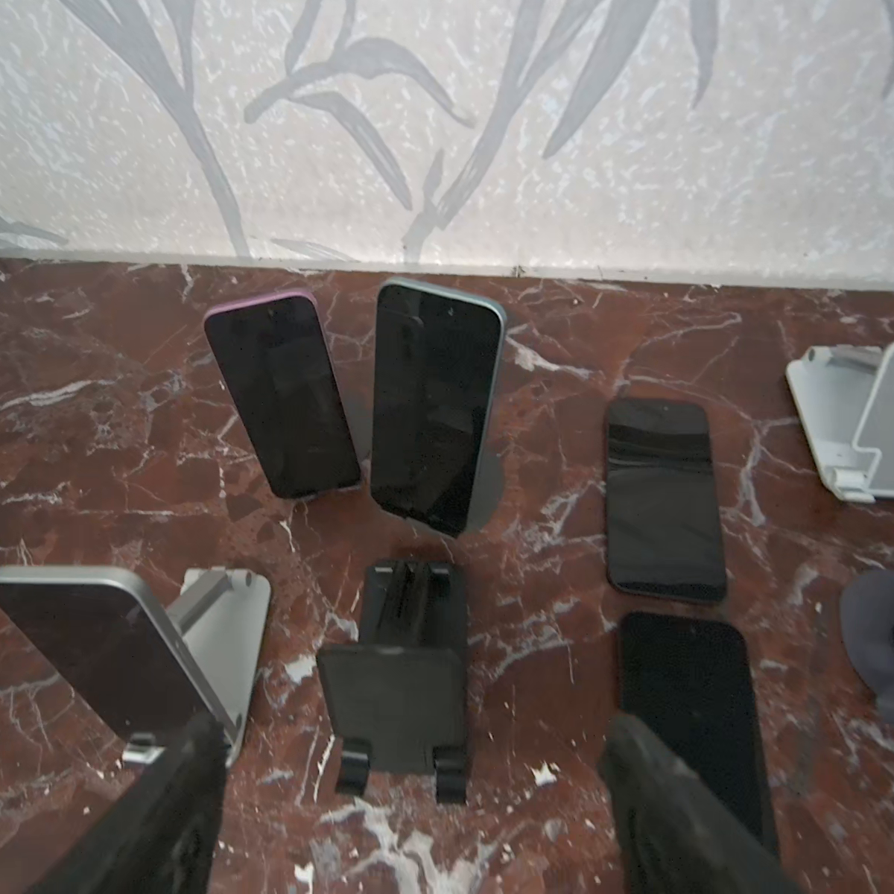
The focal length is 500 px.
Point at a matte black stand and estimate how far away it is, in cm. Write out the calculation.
Position in the image: (392, 680)
Opposite edges: (321, 682), (467, 680)
Size in pixels = √((467 − 321)² + (682 − 680)²) = 146 px
Physical size ≈ 6.9 cm
Distance from the camera = focal length × physical size / size in pixels = 500 × 6.9 / 146 = 23.6 cm
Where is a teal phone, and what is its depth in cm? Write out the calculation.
Position in the image: (435, 403)
Opposite edges: (373, 398), (487, 418)
Size in pixels = √((487 − 373)² + (418 − 398)²) = 116 px
Physical size ≈ 6.9 cm
Distance from the camera = focal length × physical size / size in pixels = 500 × 6.9 / 116 = 29.7 cm
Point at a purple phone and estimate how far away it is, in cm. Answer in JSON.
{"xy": [280, 403], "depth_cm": 34.0}
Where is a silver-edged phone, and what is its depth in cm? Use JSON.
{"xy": [100, 658], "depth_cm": 24.0}
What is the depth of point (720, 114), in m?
0.40
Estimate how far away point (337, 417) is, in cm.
35.1
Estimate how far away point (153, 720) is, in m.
0.28
